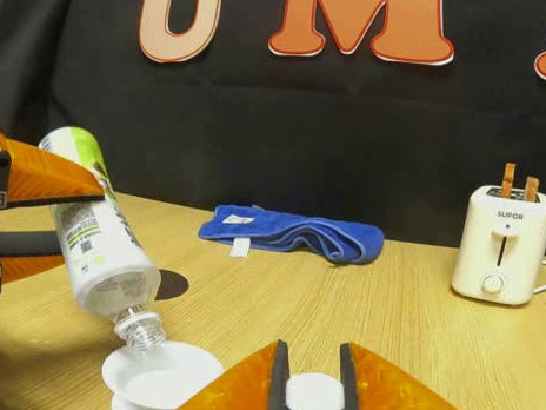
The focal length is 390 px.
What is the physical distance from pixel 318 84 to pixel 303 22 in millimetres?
142

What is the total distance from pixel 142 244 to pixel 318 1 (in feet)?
1.957

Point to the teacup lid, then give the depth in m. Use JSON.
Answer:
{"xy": [314, 398], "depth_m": 0.110}

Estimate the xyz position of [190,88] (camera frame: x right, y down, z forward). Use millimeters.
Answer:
(-187, -284, 772)

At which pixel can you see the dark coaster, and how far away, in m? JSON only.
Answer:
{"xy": [170, 284], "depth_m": 0.488}

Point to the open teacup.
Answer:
(164,371)

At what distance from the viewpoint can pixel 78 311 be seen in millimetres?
380

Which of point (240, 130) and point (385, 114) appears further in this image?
point (240, 130)

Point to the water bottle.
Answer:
[100, 248]

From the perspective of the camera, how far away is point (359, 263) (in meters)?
0.599

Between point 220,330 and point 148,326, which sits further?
point 220,330

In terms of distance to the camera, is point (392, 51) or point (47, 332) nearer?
point (47, 332)

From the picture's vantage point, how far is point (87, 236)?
0.839 feet

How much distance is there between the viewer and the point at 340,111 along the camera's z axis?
2.113 ft

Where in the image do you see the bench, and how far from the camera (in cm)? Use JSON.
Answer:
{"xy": [378, 324], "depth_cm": 40.0}

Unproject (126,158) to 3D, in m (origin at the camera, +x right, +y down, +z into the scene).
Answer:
(-0.377, -0.128, 0.898)

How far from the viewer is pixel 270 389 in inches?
4.48

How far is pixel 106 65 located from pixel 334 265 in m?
0.807

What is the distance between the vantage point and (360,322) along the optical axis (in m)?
0.409

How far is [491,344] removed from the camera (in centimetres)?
33.0

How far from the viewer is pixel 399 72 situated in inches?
22.58

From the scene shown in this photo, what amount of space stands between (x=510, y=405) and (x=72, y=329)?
0.431m
